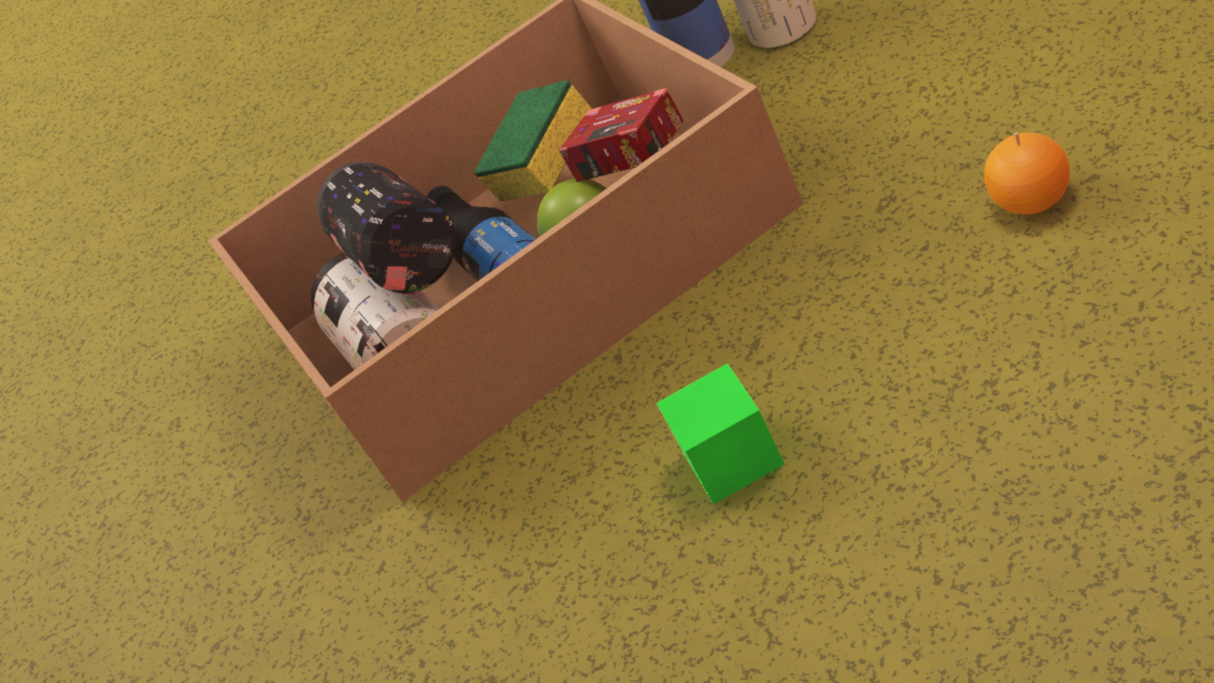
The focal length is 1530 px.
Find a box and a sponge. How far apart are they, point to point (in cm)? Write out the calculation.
Box: pixel (621, 135), depth ≈ 120.7 cm
Sponge: pixel (531, 141), depth ≈ 127.0 cm
Offset across the image ≈ 7.4 cm
Depth offset = 127.0 − 120.7 = 6.3 cm
Total distance = √(offset across the image² + depth offset²) = √(7.4² + 6.3²) = 9.7 cm
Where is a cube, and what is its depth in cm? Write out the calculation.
Location: (721, 433)
Opposite edges: (693, 382), (750, 483)
Size in the image = √((750 − 693)² + (483 − 382)²) = 116 px
Real size ≈ 7.9 cm
Distance from the camera = focal length × real size ÷ size in the image = 1530 × 7.9 ÷ 116 = 104.2 cm
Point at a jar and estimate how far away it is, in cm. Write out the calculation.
Location: (386, 227)
Opposite edges: (351, 259), (419, 192)
Size in the image = √((419 − 351)² + (259 − 192)²) = 95 px
Real size ≈ 7.4 cm
Distance from the camera = focal length × real size ÷ size in the image = 1530 × 7.4 ÷ 95 = 119.2 cm
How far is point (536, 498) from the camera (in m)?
1.11
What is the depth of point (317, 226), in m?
1.36
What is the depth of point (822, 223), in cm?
121.2
